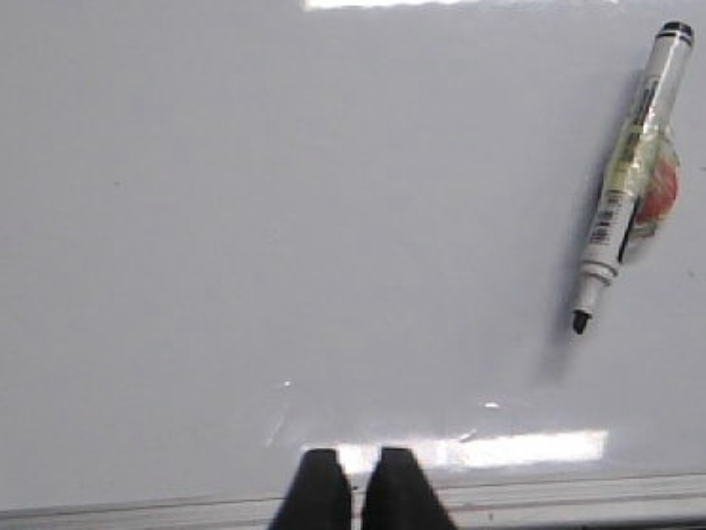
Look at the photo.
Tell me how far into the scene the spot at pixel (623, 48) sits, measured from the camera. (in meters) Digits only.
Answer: 0.395
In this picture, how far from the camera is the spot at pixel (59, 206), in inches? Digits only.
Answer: 13.9
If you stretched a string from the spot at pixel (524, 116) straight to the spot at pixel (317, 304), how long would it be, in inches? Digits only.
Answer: 4.6
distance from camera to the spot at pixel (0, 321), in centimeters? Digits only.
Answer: 33.9
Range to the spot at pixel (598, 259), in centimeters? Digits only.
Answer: 34.1
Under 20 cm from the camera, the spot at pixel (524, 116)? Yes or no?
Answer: No.
